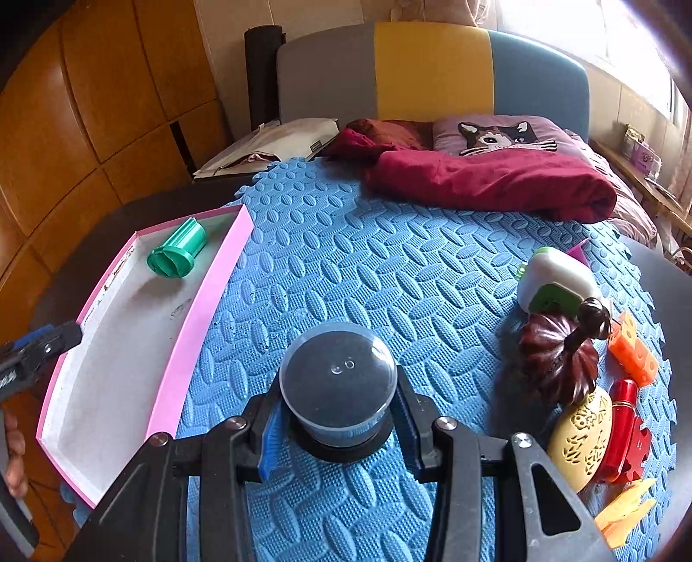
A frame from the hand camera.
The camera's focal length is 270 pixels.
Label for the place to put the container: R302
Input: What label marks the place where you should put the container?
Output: R302
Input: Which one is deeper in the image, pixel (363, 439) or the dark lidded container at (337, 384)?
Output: pixel (363, 439)
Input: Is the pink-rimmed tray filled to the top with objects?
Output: No, most of the tray is empty.
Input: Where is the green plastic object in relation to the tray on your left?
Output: The green plastic object is inside the pink-rimmed tray.
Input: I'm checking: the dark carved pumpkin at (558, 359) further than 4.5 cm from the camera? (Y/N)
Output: Y
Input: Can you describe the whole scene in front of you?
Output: I see a blue textured mat laid over a bed, with a dark red blanket, a pillow with an animal face and a grey, yellow and blue headboard at the far end. A pink-rimmed tray is on the left, and a group of small colourful objects sits on the right. My gripper is around a clear round container with a dark top in the middle.
